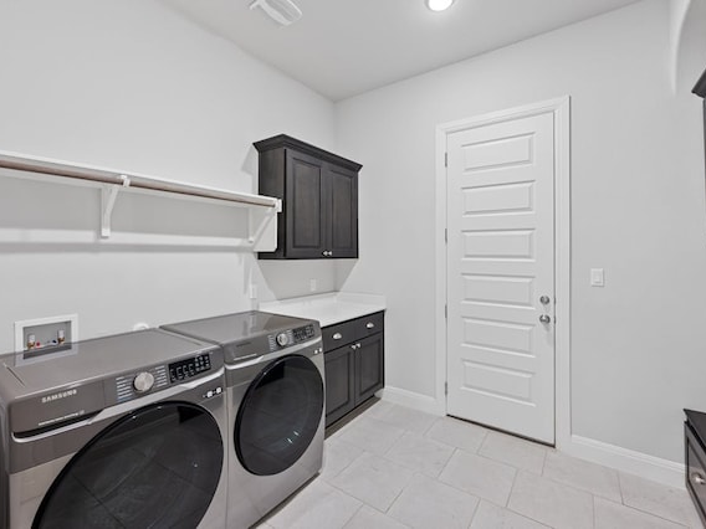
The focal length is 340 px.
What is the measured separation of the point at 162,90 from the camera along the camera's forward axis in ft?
6.82

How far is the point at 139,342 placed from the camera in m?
1.66

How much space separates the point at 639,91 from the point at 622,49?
0.98ft

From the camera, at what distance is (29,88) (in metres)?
1.61

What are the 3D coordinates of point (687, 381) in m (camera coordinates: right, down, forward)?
(1.93, 0.68, 1.89)

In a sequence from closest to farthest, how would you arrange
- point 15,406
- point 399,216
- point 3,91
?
point 15,406 → point 3,91 → point 399,216

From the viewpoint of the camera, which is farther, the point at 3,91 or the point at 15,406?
the point at 3,91

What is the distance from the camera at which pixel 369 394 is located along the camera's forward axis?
2887 millimetres

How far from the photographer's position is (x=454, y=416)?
2.75 metres

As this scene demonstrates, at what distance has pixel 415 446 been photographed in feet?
7.80

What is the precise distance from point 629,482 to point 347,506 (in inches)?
65.5

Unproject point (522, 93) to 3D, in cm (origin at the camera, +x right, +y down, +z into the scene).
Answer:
(122, -123, 239)

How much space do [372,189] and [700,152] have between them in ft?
7.29

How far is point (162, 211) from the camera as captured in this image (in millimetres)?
2073

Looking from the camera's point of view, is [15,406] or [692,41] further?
[692,41]

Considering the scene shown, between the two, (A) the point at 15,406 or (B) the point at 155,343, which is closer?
(A) the point at 15,406

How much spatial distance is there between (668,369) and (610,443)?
0.59m

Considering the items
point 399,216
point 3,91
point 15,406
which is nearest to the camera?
point 15,406

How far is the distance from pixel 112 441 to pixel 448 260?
7.65 ft

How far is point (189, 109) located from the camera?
221 cm

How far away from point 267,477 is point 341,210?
206cm

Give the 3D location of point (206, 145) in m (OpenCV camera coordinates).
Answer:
(-0.98, -0.80, 2.31)

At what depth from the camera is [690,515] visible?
167cm
